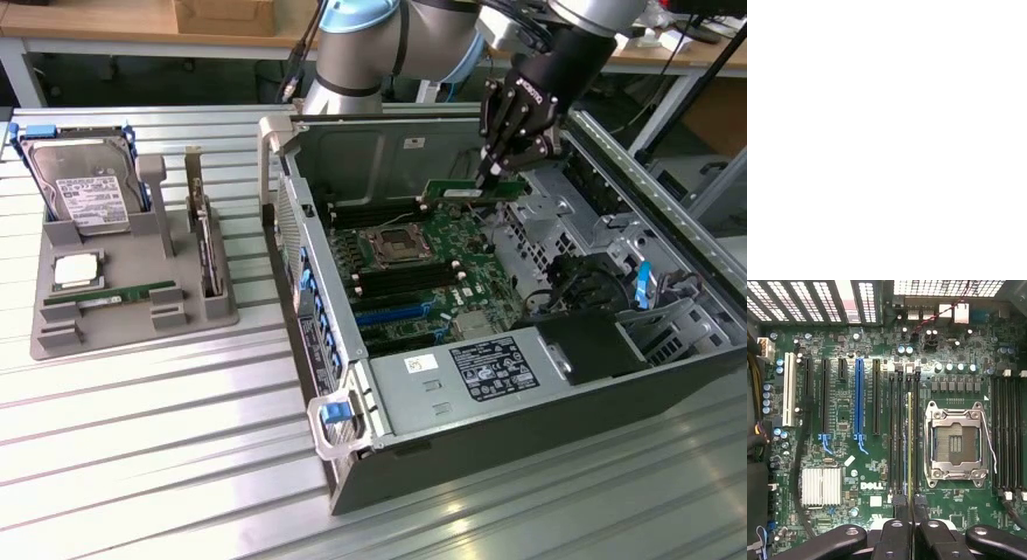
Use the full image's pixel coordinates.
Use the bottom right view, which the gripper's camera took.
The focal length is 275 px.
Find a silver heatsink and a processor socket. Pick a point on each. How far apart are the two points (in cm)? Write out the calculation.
Silver heatsink: at (822, 486), depth ≈ 31.7 cm
Processor socket: at (956, 443), depth ≈ 32.7 cm
Offset in the image plane ≈ 16.5 cm
Depth offset = 32.7 - 31.7 = 1.0 cm
Straight-line distance = sqrt(offset in the image plane^2 + depth offset^2) = sqrt(16.5^2 + 1.0^2) = 16.5 cm
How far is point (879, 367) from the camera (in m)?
0.328
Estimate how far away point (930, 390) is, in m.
0.332
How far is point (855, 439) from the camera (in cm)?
32.4
